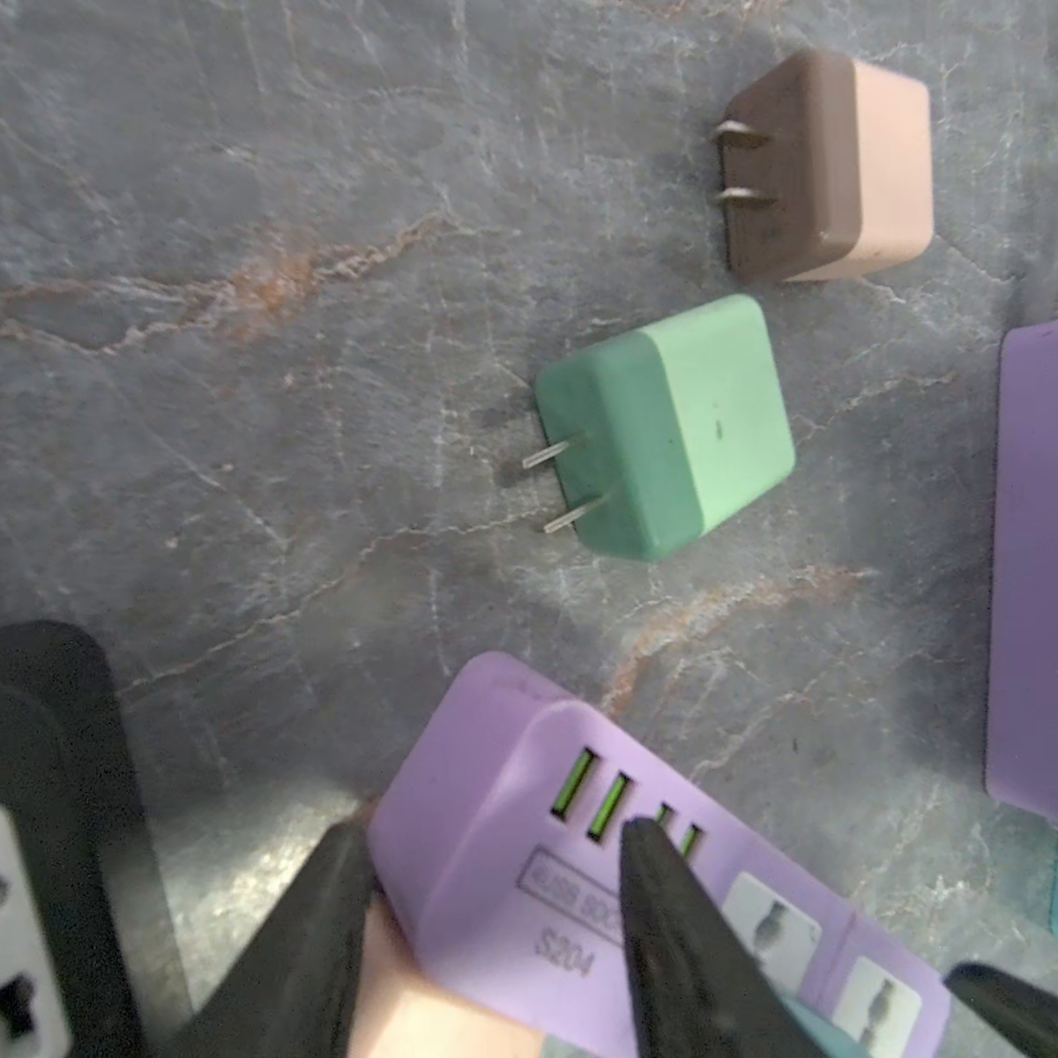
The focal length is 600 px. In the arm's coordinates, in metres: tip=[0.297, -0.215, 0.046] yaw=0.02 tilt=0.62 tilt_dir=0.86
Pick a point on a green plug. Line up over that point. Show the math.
Green plug: at (668, 450)
Where the gripper would land: (464, 846)
Offset right in the picture: about 0.042 m
Offset up in the picture: about 0.063 m
Picture right, in the arm's axes = (cos(yaw), sin(yaw)) = (cos(0.02), sin(0.02)) = (1.000, 0.020)
Picture up, in the arm's axes = (-sin(yaw), cos(yaw)) = (-0.020, 1.000)
Move = offset right * picture right + offset up * picture up = 0.042 * (1.000, 0.020) + 0.063 * (-0.020, 1.000) = (0.041, 0.064) m
Target = tip + move = (0.297, -0.215) + (0.041, 0.064) = (0.338, -0.151) m
Length of the move = sqrt(0.041^2 + 0.064^2) = 0.076 m
Already lined up (within 0.02 m)? 0.076 >= 0.02, so no
